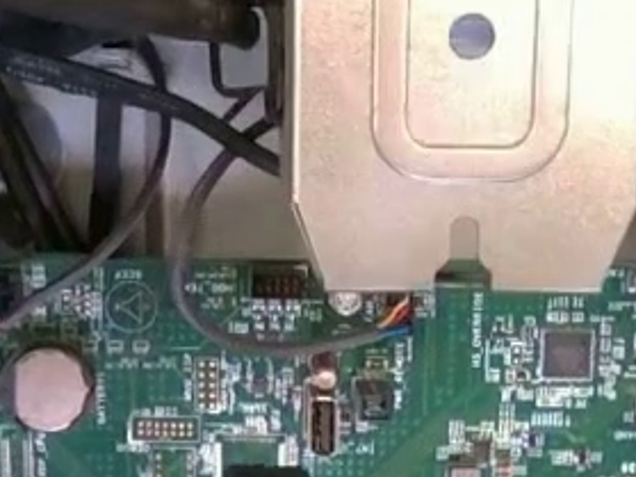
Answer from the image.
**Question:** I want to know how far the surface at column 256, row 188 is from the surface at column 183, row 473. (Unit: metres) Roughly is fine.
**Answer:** 0.07 m

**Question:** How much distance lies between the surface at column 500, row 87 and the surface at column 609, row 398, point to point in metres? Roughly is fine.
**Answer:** 0.12 m

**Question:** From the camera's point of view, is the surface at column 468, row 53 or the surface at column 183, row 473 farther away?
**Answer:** The surface at column 183, row 473

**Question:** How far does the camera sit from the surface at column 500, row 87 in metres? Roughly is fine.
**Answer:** 0.13 m

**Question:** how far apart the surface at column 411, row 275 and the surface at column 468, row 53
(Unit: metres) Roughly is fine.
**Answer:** 0.03 m

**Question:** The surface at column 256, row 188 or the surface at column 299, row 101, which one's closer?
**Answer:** The surface at column 299, row 101

